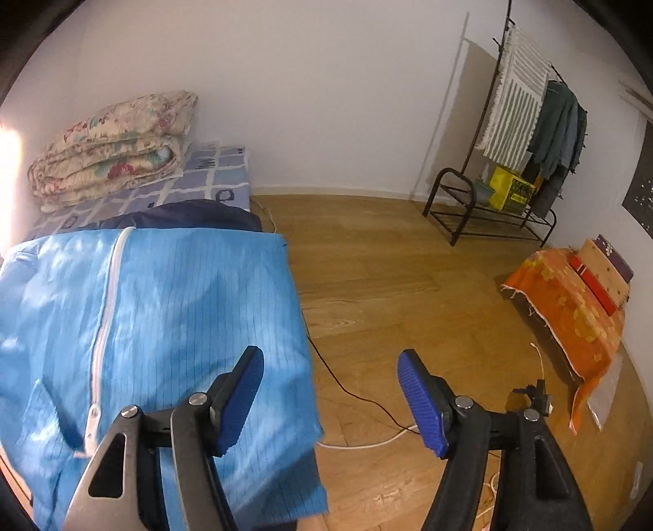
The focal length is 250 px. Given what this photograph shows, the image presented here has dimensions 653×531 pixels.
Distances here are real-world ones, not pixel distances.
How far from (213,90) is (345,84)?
0.682 m

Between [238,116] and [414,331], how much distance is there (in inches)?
50.06

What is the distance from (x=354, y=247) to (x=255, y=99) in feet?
2.974

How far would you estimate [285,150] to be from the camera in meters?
1.245

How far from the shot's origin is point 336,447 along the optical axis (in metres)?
0.538

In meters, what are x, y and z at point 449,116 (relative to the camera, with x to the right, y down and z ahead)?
(0.853, -1.120, 1.301)

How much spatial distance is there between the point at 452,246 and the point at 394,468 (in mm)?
1230

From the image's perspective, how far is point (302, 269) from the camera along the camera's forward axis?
38.20 inches

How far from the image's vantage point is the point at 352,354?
747mm

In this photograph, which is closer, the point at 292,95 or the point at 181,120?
the point at 181,120

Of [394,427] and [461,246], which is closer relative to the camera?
[394,427]

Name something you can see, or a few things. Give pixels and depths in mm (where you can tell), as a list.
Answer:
- yellow box (509, 188): 1273 mm
- white zipper (109, 304)

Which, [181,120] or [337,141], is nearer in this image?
[181,120]

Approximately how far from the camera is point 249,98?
3.195 ft

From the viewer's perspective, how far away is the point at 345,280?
97.4 cm

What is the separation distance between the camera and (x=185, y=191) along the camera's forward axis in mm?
646

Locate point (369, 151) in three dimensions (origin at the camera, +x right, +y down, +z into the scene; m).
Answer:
(0.274, -0.794, 1.397)

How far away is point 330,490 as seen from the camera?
458 mm
